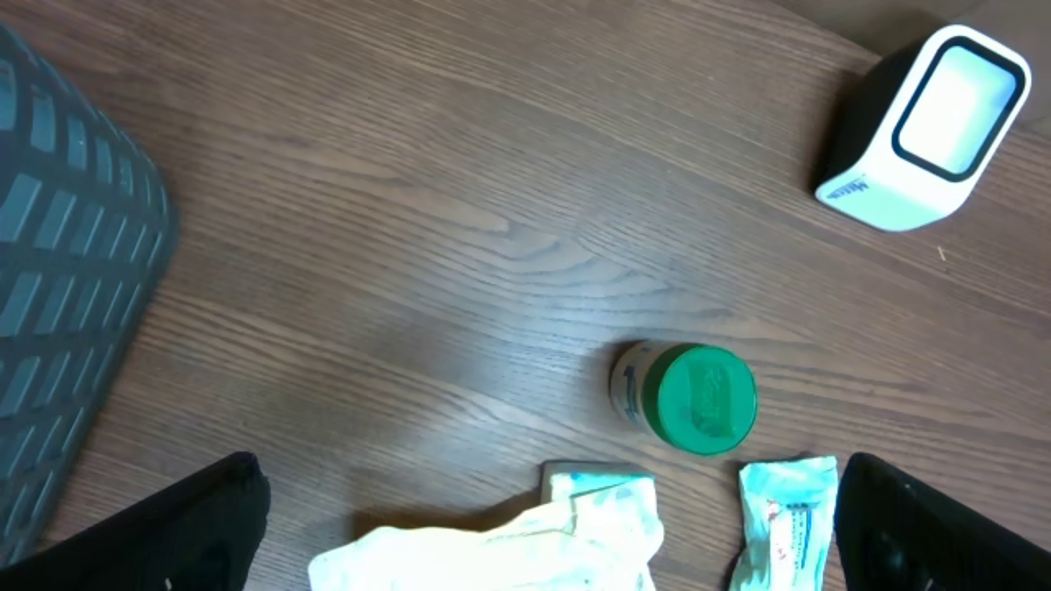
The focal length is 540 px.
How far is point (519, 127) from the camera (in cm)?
39.0
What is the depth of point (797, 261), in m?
0.425
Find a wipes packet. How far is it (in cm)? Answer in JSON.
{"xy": [805, 519], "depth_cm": 9.0}
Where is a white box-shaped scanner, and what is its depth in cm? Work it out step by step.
Location: (931, 107)
Endpoints: (855, 90), (985, 166)
Size in pixels = sqrt((985 - 855)**2 + (166 - 90)**2) = 151 px
Physical size ~ 10.6 cm
Distance from the camera = focal length * physical size / size in pixels = 540 * 10.6 / 151 = 37.9 cm
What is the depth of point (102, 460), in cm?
33.0
